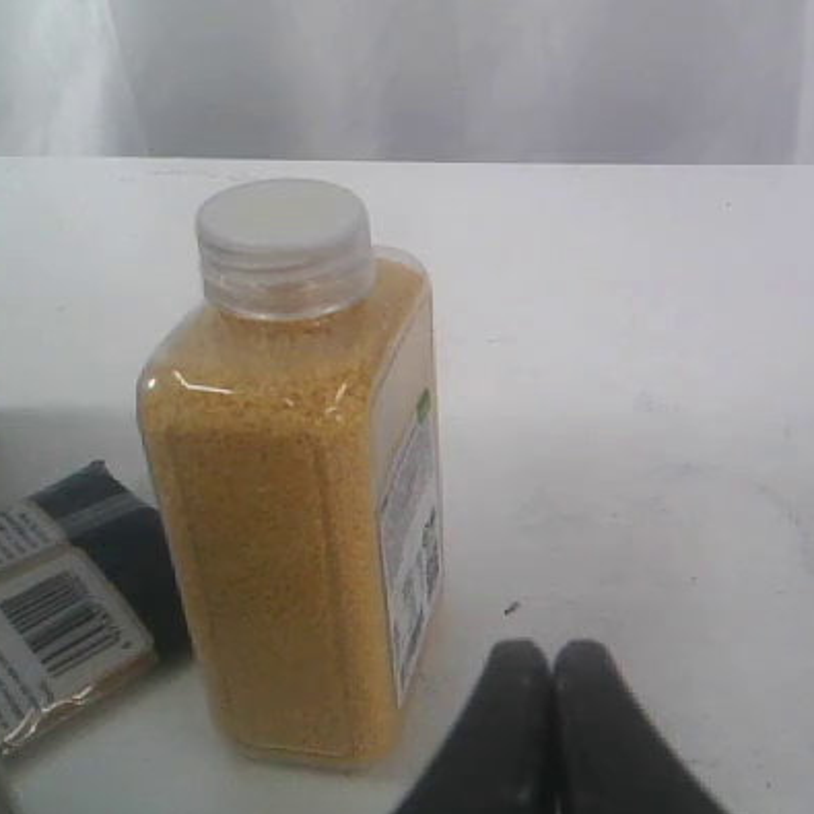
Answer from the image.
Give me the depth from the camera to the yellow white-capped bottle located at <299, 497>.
approx. 24.1 cm
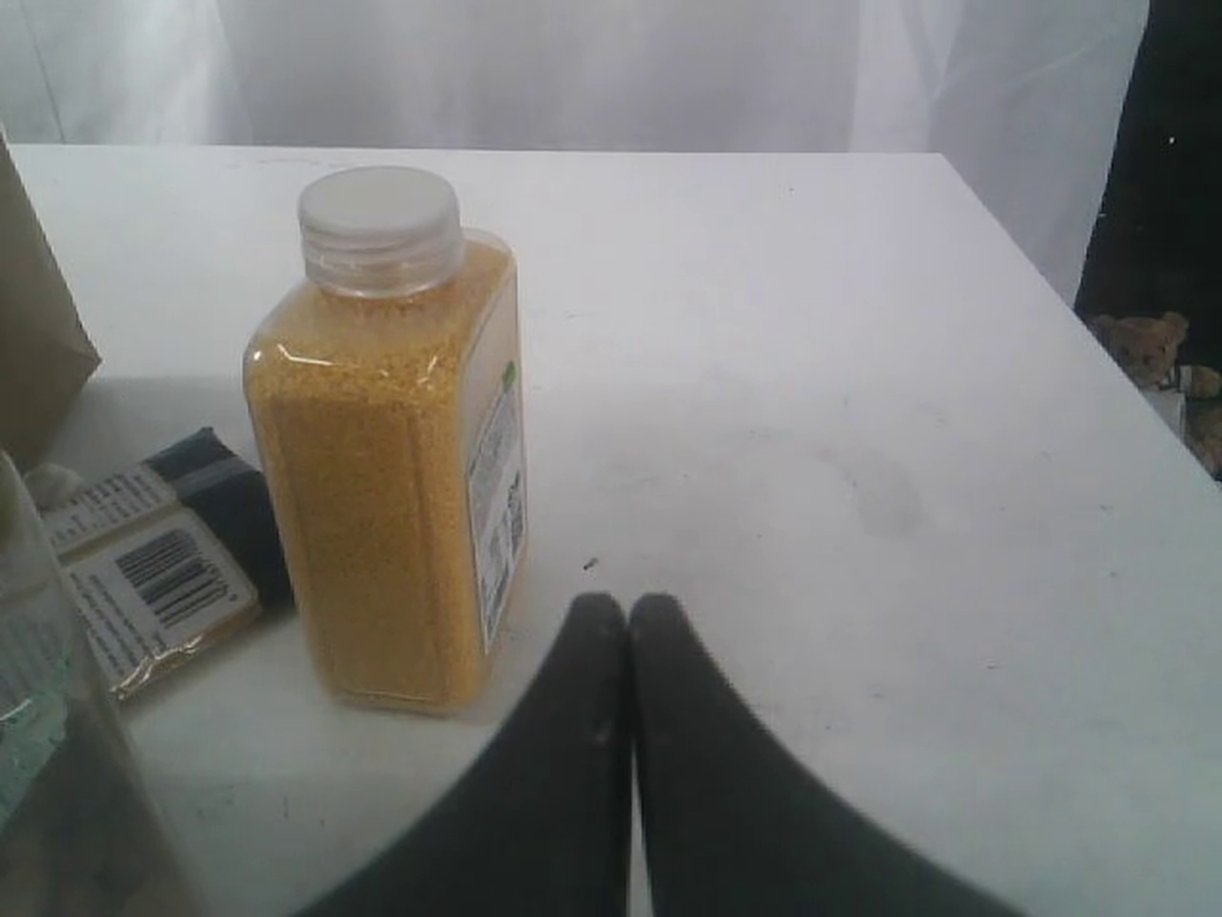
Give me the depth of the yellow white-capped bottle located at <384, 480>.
approx. 24.5 cm
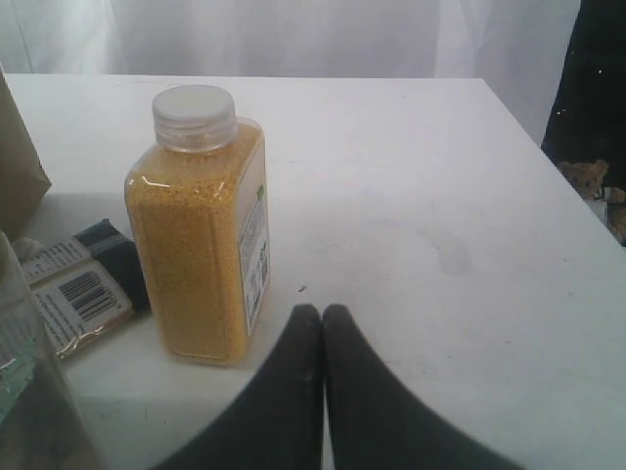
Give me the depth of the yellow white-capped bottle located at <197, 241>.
approx. 24.3 cm
